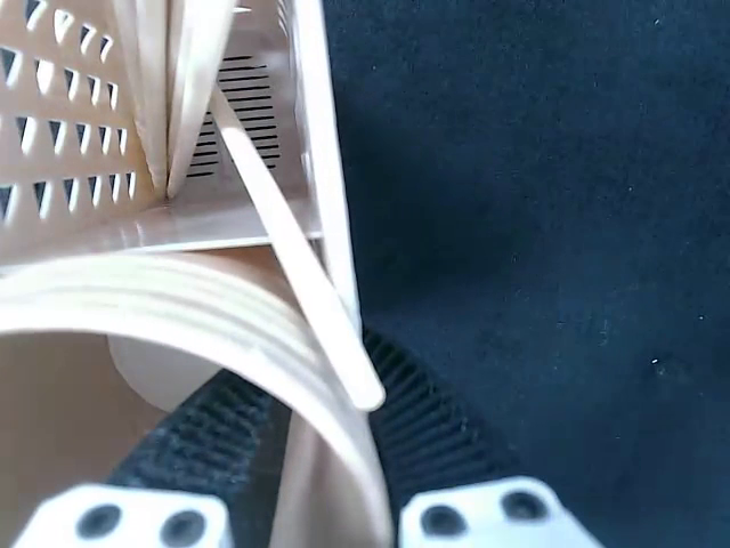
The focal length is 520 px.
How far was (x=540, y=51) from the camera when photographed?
21.1cm

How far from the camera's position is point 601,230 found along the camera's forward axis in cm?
22.9

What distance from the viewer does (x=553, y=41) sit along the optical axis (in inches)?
8.25

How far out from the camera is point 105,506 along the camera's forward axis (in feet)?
0.242

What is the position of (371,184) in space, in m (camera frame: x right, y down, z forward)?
(0.005, -0.036, 0.226)

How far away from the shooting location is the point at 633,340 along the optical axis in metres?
0.242

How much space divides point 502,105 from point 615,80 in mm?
46

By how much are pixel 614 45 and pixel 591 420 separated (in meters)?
0.171

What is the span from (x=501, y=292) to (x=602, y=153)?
73 mm

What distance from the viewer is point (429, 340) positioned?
0.245m

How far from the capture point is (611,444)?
259 millimetres

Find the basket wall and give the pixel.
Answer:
(314,137)

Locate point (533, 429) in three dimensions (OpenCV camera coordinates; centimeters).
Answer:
(8.6, 8.0, 25.7)

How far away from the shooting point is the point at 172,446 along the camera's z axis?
0.288ft

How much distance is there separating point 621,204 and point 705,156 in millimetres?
39
